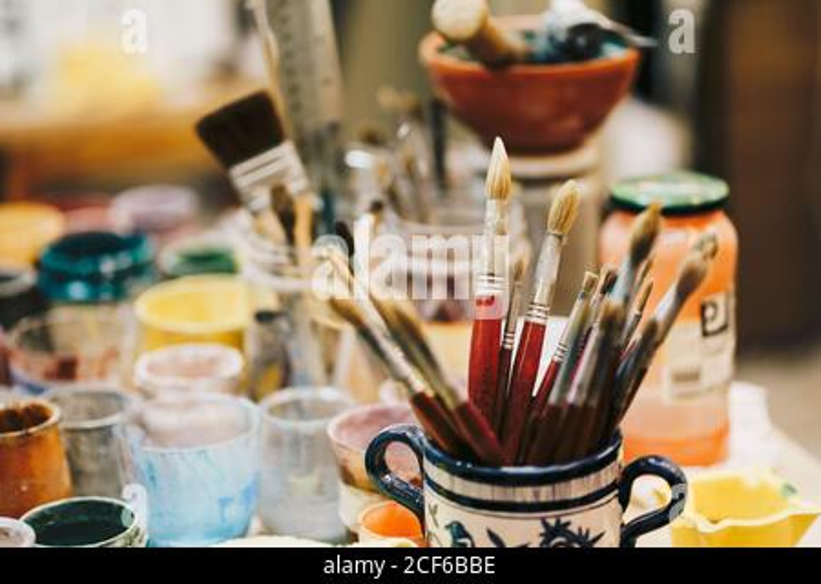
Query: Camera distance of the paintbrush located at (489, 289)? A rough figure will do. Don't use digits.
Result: seventy-six centimetres
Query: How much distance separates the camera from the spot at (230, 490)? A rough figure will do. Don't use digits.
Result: eighty-five centimetres
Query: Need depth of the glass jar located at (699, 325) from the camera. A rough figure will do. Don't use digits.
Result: ninety centimetres
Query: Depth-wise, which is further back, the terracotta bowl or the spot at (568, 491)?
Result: the terracotta bowl
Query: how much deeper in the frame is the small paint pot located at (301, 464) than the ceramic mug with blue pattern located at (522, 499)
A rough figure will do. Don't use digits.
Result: fifteen centimetres
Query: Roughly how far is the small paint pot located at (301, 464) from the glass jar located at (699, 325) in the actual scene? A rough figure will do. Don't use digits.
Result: nineteen centimetres
